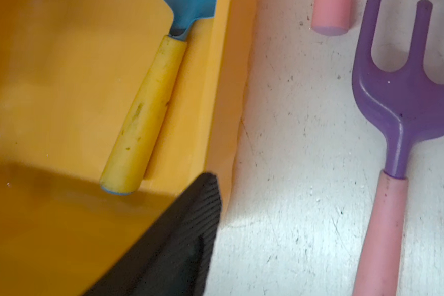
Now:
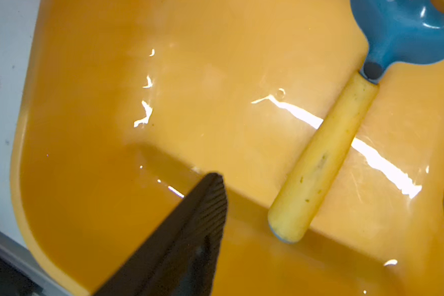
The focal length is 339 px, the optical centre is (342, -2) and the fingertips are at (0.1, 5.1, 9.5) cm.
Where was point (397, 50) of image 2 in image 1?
[199, 11]
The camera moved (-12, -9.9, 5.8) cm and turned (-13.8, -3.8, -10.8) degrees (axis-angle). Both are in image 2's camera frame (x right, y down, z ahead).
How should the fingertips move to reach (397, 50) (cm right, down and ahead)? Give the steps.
In image 1: (199, 11)
Lens distortion: small
With the camera's turn undone = (199, 11) rotated by (13.8, 3.8, 10.8) degrees = (229, -96)
Shift in x = 229 - 397 = -168 px
Pixels from centre = 229 - 342 = -113 px
Depth = (focal length * move right - pixels from centre * move ahead) / shift = (339 * (-12) - (-113) * 5.8) / (-168) = (-4068 - (-655.4)) / (-168) = -3412.6 / (-168) = 20.3 cm
Right of the camera ≈ 3.3 cm
Down from the camera ≈ 2.9 cm
From the fingertips = (right, down, depth) - fingertips = (3.3, 2.9, 20.3) - (0.1, 5.1, 9.5) = (3.2, -2.2, 10.8) cm
If I closed now, would that point be between the fingertips? no
